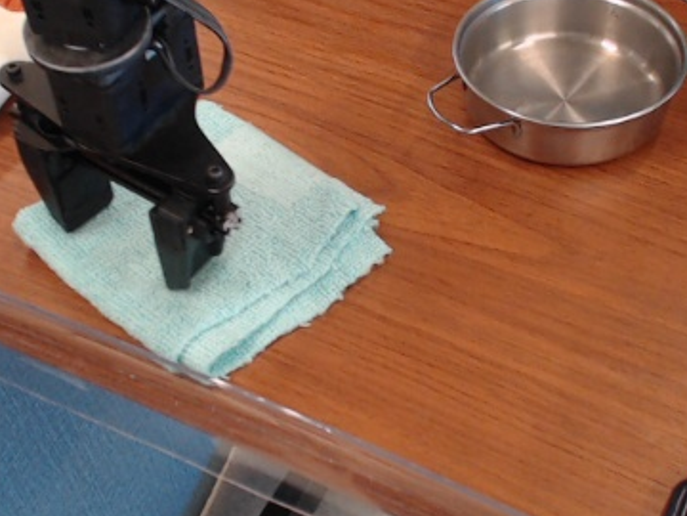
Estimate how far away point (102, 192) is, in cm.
46.6
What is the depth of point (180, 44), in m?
0.399
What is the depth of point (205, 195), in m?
0.405
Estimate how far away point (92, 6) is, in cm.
35.0
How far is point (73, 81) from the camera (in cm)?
37.7
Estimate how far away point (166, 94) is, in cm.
40.4
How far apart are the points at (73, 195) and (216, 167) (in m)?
0.086
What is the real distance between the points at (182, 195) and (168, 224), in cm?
1.1
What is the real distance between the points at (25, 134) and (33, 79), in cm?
2.0
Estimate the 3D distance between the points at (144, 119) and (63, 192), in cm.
6.6
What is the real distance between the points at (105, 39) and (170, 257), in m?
0.093
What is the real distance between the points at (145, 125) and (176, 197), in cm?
2.7
